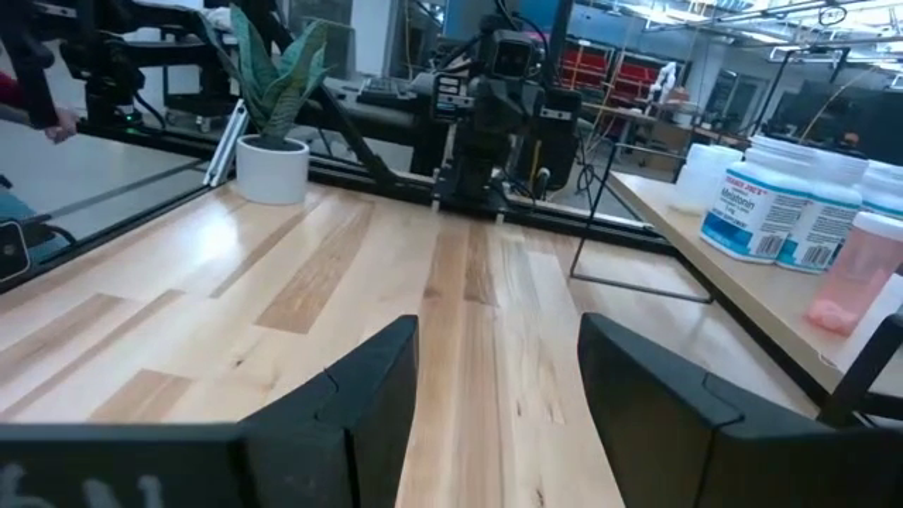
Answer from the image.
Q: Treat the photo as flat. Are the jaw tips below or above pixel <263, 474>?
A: above
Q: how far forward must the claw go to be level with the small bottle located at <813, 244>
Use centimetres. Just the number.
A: 22.0
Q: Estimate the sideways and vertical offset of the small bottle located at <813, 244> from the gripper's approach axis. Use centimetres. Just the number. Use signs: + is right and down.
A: (24.9, 5.2)
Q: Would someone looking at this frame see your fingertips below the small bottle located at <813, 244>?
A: yes
